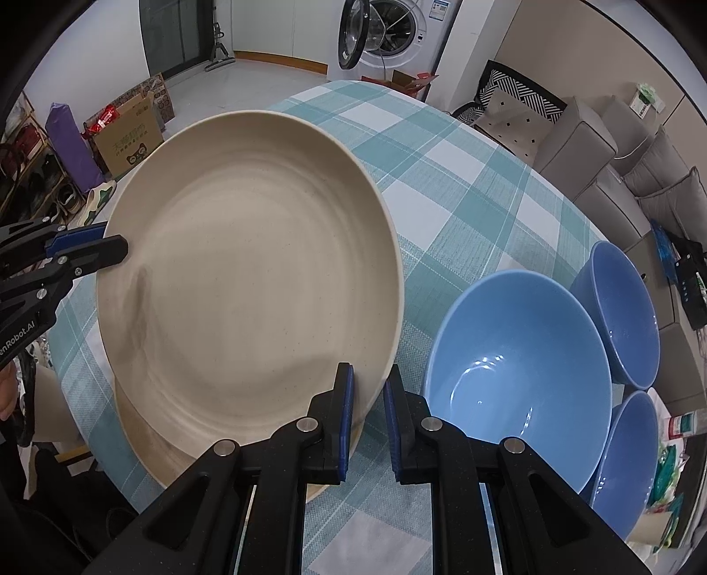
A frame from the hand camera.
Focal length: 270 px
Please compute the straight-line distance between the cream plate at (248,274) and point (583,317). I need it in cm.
23.6cm.
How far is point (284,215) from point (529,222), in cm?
33.3cm.
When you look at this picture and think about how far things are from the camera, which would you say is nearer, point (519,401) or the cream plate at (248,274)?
The cream plate at (248,274).
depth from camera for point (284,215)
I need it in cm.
13.5cm.
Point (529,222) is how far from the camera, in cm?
31.6cm.
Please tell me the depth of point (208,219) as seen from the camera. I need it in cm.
13.5cm.
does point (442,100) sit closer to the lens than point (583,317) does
No.
